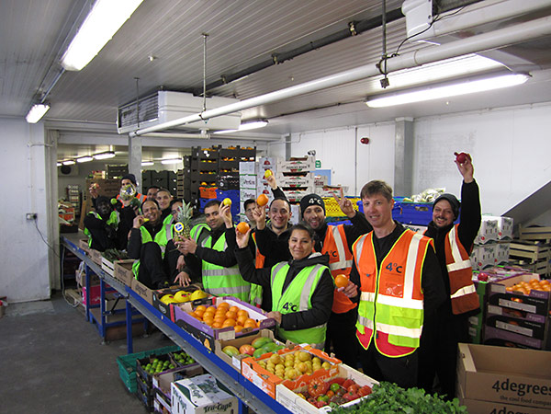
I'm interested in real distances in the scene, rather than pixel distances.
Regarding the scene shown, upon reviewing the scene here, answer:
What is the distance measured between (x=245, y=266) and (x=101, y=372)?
3010mm

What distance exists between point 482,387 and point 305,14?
120 inches

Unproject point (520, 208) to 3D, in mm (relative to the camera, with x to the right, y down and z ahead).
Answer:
(5408, 30, 8766)

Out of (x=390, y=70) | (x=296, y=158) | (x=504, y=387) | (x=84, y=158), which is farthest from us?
(x=84, y=158)

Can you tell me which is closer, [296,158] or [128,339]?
[128,339]

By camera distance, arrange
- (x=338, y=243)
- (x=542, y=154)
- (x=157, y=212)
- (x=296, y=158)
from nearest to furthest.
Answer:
(x=338, y=243) < (x=157, y=212) < (x=296, y=158) < (x=542, y=154)

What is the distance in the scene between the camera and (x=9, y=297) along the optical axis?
8.05 meters

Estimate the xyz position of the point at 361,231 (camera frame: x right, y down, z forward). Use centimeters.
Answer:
(79, 22, 364)

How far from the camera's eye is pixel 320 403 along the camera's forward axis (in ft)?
6.30

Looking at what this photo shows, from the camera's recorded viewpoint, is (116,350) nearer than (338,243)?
No

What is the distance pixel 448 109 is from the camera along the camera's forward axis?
905cm

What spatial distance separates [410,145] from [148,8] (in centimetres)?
851

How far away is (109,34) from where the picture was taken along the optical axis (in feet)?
9.45

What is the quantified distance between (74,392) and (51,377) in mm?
595

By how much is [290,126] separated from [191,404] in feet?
32.5

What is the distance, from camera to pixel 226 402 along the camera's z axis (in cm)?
298

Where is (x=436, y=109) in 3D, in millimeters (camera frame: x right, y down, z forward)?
(3666, -2225, 9023)

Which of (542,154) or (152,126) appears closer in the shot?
(152,126)

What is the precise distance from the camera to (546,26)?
1.99 metres

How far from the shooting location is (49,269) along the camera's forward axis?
8461mm

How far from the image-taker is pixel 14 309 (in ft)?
25.1

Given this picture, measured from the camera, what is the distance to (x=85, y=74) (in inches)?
207

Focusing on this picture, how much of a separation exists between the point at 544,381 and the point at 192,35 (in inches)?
154
